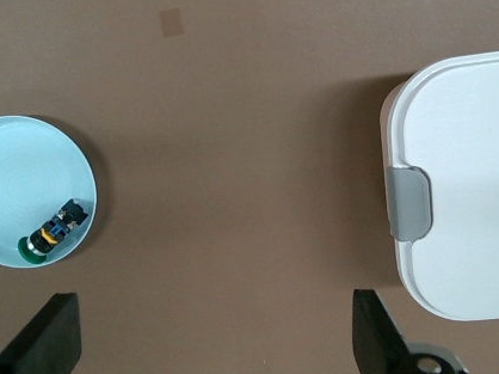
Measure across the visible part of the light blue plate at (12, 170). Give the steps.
Real size ≈ 18.2 cm
Edge pixels: (19, 116), (19, 267)
Apparent size = 267 - 116 = 151 px
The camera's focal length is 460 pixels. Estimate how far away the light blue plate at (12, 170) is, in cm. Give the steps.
Distance from the camera = focal length · real size / apparent size = 460 · 18.2 / 151 = 55.4 cm
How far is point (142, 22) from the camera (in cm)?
53.2
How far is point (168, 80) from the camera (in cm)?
54.0
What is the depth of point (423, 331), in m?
0.57
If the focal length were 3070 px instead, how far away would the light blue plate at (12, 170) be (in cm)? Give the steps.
Distance from the camera = focal length · real size / apparent size = 3070 · 18.2 / 151 = 370.0 cm
